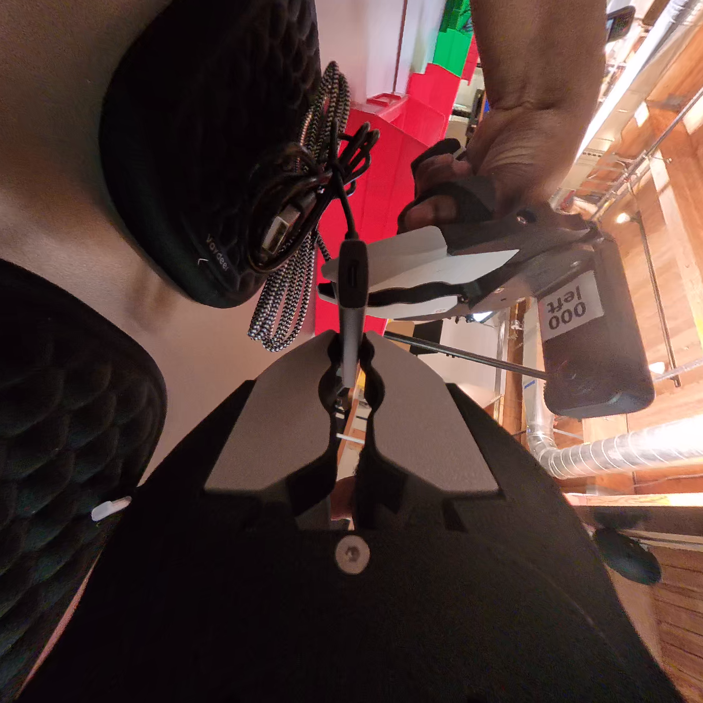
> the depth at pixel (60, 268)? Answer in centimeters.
10
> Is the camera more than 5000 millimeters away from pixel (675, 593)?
nope
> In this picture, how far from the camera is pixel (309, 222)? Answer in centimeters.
12
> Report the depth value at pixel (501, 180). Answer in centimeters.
15
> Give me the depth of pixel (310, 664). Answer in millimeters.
39
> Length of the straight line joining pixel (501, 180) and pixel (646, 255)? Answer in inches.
184
